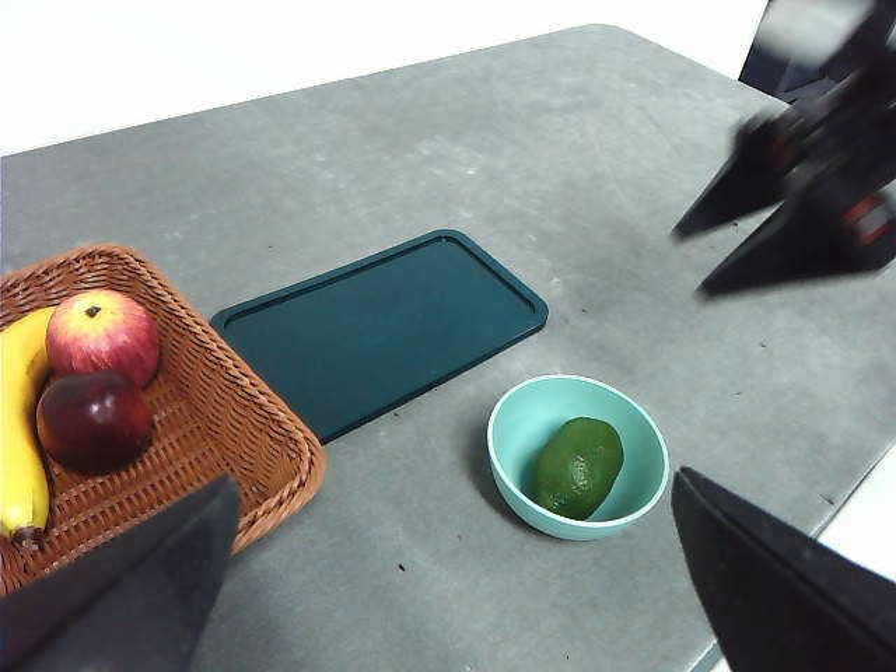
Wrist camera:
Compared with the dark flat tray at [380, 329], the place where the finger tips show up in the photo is lower.
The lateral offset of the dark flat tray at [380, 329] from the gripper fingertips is 2.7 inches left.
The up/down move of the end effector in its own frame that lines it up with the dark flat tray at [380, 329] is 4.5 inches down.
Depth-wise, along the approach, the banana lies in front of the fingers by 9.4 inches.
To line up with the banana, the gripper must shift left.
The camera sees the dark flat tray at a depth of 21.4 inches.
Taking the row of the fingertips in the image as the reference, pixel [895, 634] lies below it.
